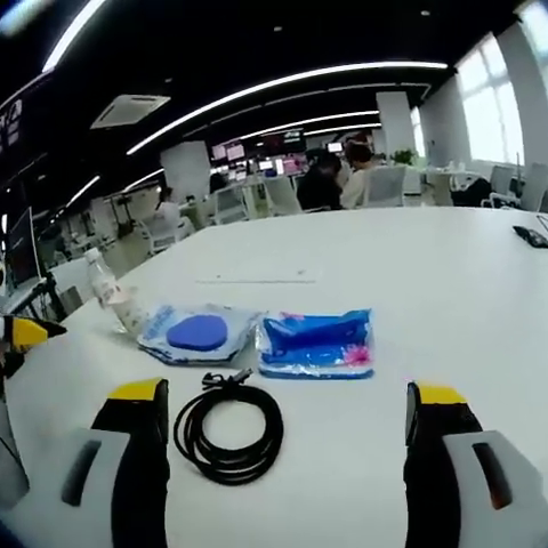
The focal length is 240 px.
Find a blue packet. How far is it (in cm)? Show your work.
Pixel: (300, 347)
Opposite edges: (257, 346), (370, 343)
Span in the image = √((370 - 257)² + (346 - 343)²) = 113 px
True span ≈ 13.2 cm
Depth = focal length · true span / span in the image = 240 · 13.2 / 113 = 28.0 cm
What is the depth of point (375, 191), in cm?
179.2
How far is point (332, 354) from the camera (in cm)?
25.9
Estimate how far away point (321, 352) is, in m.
0.265
